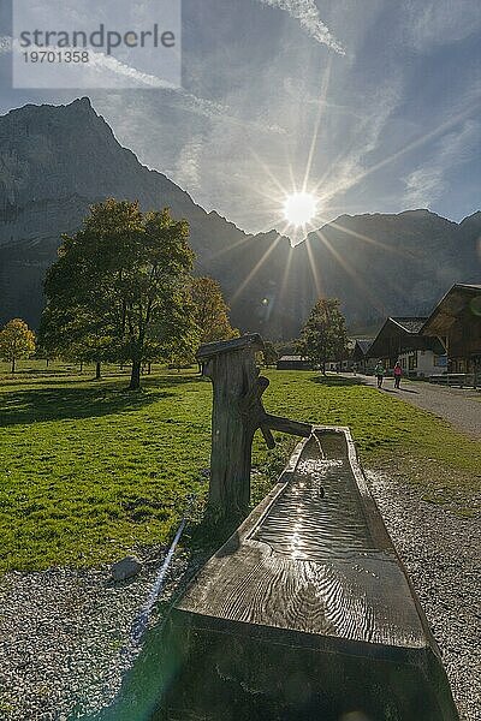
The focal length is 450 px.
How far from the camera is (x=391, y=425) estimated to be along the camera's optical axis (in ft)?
50.5

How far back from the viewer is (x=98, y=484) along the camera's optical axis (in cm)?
810

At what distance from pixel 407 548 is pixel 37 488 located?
237 inches

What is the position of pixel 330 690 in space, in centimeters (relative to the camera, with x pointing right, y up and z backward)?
(36, -134, -184)

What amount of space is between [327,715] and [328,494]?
435 cm

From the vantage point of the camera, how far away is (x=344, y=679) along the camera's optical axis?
1829 millimetres

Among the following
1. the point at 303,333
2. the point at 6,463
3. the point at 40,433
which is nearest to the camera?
the point at 6,463

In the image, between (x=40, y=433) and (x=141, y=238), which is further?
(x=141, y=238)

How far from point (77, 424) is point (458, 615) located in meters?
13.3

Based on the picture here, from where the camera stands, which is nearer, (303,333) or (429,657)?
(429,657)

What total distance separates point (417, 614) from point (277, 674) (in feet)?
2.55

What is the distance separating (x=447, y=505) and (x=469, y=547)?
1.79 meters

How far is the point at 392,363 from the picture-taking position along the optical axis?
63344 millimetres

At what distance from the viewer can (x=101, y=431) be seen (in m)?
13.7

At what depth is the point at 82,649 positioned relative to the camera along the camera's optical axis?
3.52 meters

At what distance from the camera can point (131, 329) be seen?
26859 millimetres

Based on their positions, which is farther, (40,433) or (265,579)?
(40,433)

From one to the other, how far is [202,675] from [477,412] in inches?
807

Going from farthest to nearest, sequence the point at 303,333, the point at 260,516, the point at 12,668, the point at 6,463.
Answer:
the point at 303,333 > the point at 6,463 > the point at 260,516 > the point at 12,668

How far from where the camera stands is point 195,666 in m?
2.01

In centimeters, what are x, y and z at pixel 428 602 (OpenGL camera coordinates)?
(179, -230, -432)

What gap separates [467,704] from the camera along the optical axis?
297cm

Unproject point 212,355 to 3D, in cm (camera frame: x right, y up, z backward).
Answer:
(-37, 7, -599)
